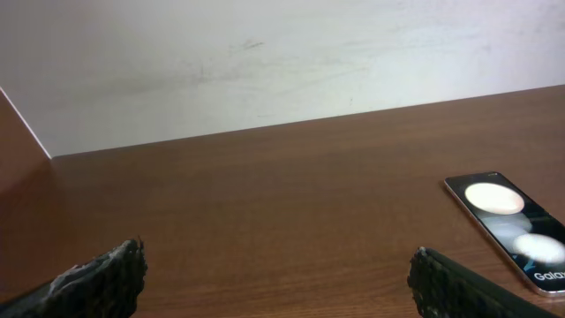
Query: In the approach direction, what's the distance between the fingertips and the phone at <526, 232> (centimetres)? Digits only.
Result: 15.3
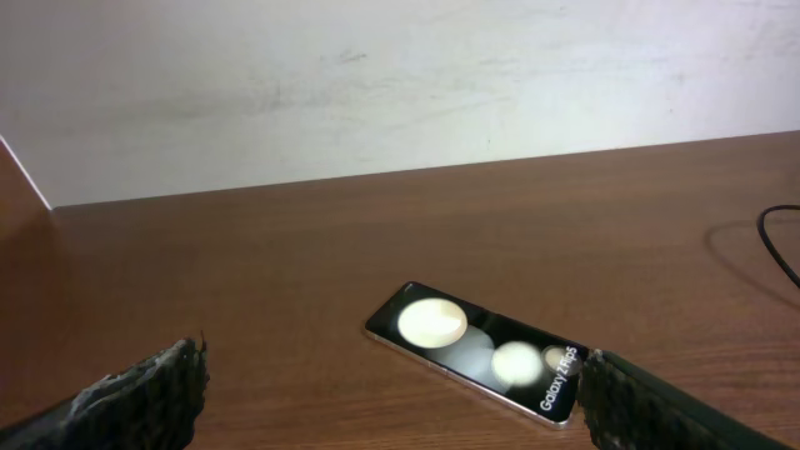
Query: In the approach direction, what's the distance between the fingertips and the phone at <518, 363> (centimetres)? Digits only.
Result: 15.0
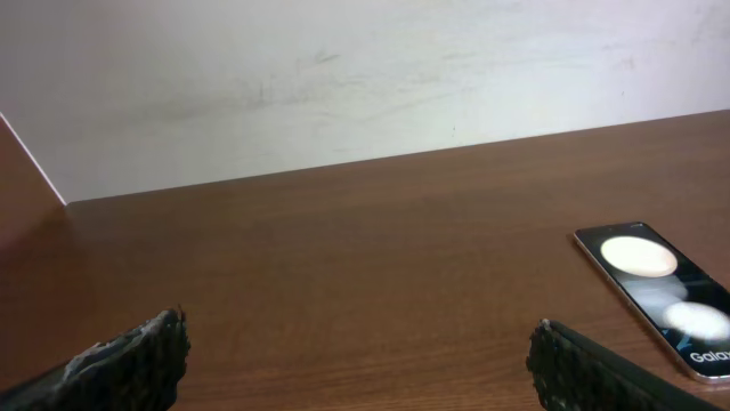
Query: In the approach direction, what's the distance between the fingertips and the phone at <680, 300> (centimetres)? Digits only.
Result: 15.3
